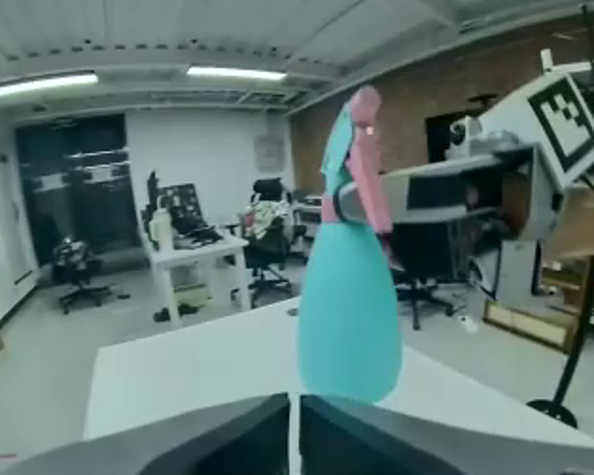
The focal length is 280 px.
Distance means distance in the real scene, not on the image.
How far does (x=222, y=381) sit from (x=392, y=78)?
161.70 inches

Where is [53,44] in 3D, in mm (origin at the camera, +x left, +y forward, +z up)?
(2578, 2182, 2134)

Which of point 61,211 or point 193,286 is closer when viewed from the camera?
point 193,286

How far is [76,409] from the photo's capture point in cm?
134.5

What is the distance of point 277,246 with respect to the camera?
273.1cm

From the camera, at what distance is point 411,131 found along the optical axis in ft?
11.10

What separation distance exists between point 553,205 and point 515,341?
2.33 metres

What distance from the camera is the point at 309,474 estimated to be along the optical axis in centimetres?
9.3

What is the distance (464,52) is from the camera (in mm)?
2625

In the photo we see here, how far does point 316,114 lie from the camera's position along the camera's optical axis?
4932 millimetres

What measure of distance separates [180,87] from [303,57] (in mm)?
1834

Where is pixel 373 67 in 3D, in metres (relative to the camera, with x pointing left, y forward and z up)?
(-1.055, 3.589, 2.350)

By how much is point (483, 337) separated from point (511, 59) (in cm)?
264.9

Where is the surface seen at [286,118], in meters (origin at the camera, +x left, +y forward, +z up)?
(0.200, 5.545, 2.402)

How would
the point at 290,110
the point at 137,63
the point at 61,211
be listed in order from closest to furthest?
1. the point at 137,63
2. the point at 61,211
3. the point at 290,110

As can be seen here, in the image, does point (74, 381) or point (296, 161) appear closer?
point (74, 381)

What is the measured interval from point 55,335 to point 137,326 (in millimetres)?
882

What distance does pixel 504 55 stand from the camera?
2279mm

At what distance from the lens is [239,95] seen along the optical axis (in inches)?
187.56

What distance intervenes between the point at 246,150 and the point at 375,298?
5.43 meters

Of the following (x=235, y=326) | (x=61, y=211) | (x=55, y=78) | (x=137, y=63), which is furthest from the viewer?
(x=61, y=211)

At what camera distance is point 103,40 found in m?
2.46

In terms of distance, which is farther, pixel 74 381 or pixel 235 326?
pixel 74 381
